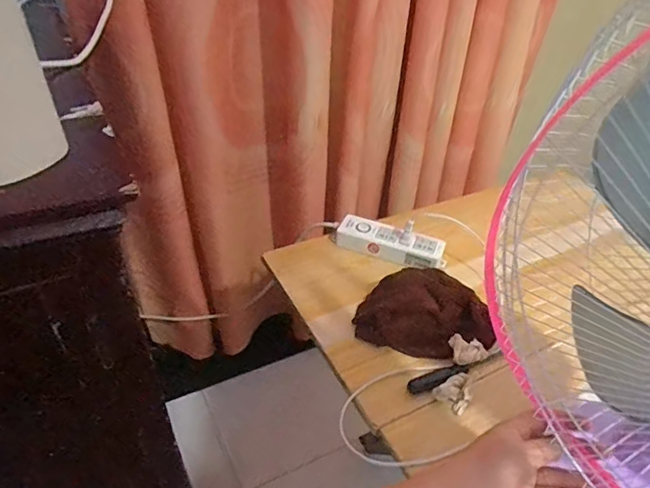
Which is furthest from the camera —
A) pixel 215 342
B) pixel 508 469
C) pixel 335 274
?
pixel 215 342

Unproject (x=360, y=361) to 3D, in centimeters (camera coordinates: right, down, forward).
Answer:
(4.6, 15.4, 61.1)

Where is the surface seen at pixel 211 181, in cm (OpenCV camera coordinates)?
(-22.2, -11.9, 97.0)

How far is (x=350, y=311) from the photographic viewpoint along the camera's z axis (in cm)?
68.0

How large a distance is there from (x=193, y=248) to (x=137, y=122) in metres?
0.293

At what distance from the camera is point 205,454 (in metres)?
1.213

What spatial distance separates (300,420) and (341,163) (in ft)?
2.326

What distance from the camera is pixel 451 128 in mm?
1035

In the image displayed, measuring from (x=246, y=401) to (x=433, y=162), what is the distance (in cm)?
76.7

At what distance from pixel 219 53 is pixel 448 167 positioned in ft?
1.748

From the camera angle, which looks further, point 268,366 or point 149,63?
point 268,366

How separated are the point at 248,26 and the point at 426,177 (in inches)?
18.50

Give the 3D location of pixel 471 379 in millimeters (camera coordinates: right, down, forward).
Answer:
(179, 166, 569)

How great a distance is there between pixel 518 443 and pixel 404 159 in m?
0.752

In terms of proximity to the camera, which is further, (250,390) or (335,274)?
(250,390)

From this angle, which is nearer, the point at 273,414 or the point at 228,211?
the point at 228,211

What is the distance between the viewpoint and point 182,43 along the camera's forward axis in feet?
2.572

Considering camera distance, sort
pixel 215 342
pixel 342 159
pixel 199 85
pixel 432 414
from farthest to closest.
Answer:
pixel 215 342, pixel 342 159, pixel 199 85, pixel 432 414

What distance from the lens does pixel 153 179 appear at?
0.840 m

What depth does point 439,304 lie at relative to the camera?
2.182ft

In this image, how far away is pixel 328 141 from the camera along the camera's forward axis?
0.962 m

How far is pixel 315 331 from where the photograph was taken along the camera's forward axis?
2.165 feet

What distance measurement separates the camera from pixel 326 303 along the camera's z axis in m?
0.705
